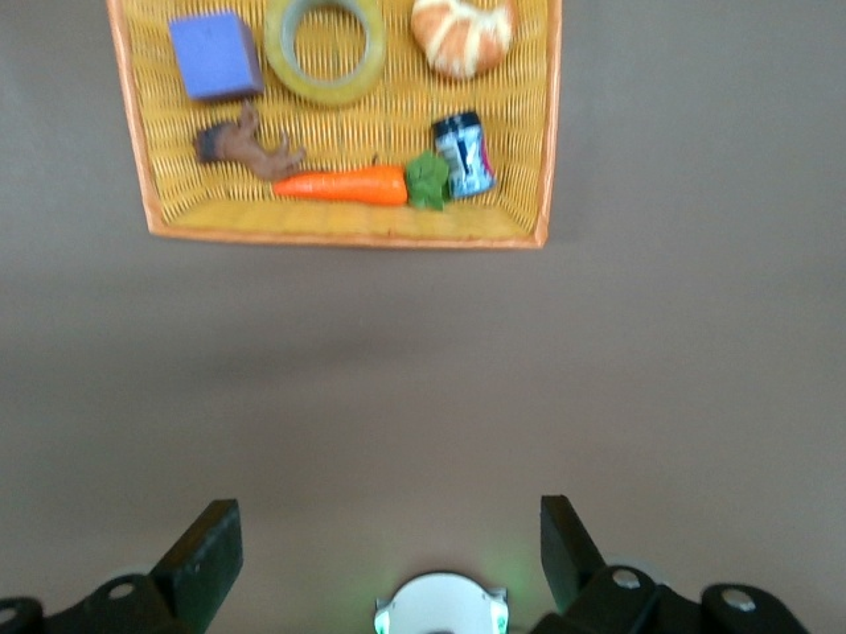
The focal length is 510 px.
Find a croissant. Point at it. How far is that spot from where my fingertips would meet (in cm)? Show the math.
Where the fingertips would meet: at (392, 505), depth ≈ 16.4 cm
Croissant: at (465, 40), depth ≈ 47.3 cm
Forward = object depth - fingertip depth = 47.3 - 16.4 = 30.9 cm
Right of the fingertips ≈ 4.8 cm
Down from the fingertips ≈ -31.9 cm
Straight-line distance = √(forward² + right² + down²) = √(30.9² + 4.8² + (-31.9)²) = 44.7 cm
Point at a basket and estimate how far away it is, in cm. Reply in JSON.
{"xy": [194, 201], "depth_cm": 53.0}
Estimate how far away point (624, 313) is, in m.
0.599
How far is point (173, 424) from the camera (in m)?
0.623
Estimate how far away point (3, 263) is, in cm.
56.6
